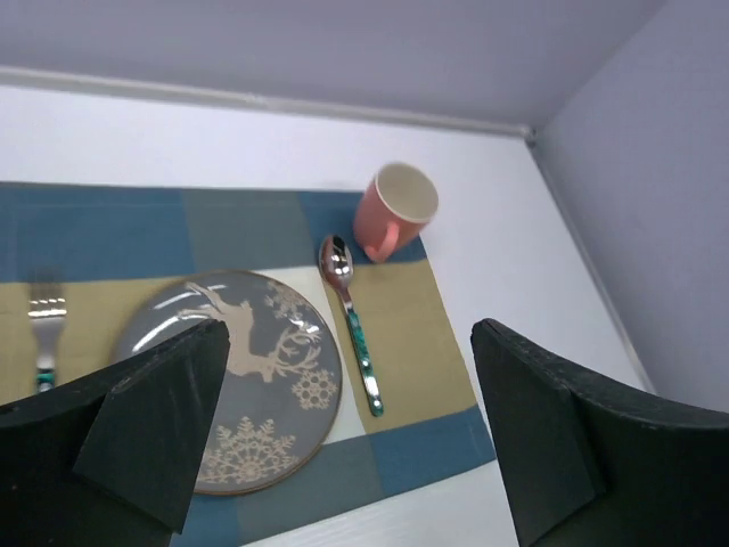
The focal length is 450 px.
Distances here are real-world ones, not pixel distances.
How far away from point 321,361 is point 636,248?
0.55m

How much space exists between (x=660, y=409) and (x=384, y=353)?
1.438 ft

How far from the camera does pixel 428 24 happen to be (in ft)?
1.92

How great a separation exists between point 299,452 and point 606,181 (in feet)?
2.17

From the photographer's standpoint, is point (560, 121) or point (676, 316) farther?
point (560, 121)

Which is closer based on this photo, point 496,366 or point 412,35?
point 496,366

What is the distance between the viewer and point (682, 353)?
0.66 metres

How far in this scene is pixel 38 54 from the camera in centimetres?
49.3

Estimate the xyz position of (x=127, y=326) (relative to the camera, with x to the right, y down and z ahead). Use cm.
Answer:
(-21.9, 4.2, 40.3)

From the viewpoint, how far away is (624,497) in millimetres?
65

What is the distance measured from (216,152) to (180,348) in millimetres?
481

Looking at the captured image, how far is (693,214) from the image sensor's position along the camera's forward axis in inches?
24.90

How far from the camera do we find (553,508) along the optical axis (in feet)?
0.29

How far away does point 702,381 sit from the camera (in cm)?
63.5

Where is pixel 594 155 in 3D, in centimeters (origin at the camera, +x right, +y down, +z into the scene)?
(39.2, -21.6, 76.6)

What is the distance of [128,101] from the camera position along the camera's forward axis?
1.732 feet

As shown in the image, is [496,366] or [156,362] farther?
[496,366]

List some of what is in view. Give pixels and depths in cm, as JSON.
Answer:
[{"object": "fork", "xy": [42, 329], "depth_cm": 38.6}]
